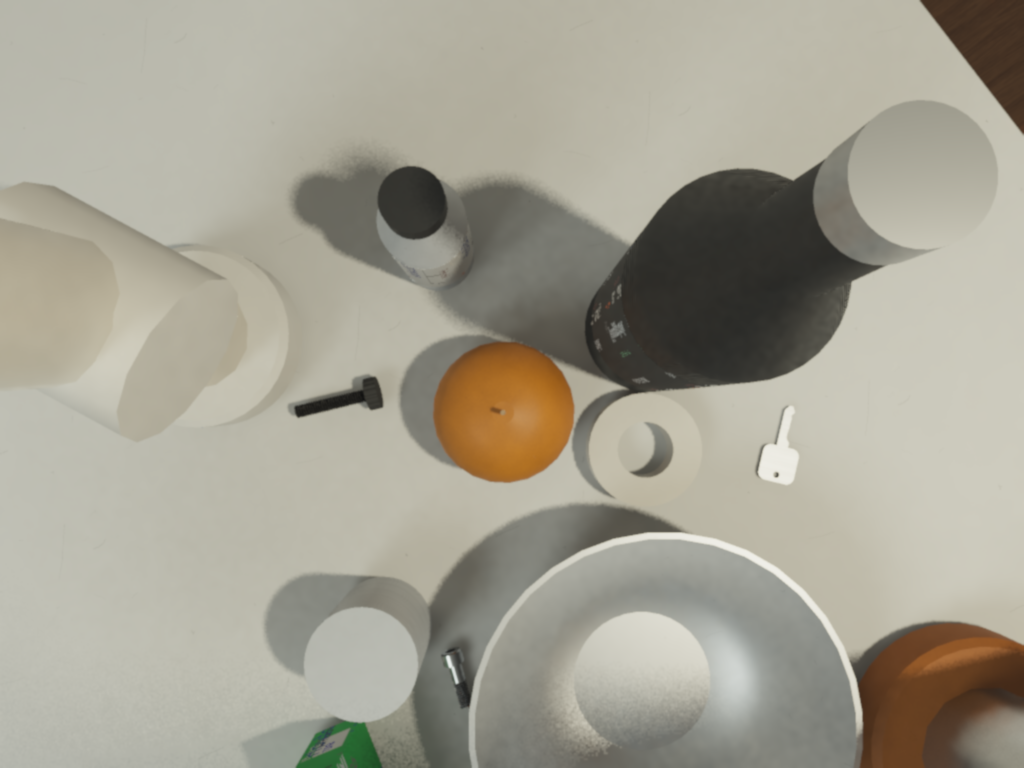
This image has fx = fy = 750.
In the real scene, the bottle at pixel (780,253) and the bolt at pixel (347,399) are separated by 29.7 cm, point to point.
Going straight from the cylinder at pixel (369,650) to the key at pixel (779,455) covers 25.7 cm.
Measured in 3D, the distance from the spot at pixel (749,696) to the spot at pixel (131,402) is 36.1 cm.
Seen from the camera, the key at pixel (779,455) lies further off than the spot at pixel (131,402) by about 15.3 cm.
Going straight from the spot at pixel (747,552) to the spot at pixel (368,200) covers 29.3 cm.
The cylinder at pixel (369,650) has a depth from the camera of 37.8 cm.
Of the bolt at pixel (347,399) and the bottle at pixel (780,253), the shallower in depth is the bottle.
